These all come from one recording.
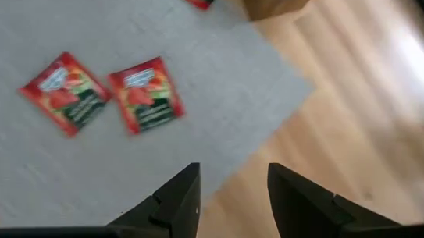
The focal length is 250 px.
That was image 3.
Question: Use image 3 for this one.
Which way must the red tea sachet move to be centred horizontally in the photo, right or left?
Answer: right

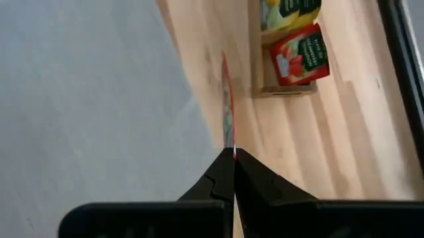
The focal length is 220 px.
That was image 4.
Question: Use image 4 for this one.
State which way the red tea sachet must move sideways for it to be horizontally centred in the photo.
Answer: left

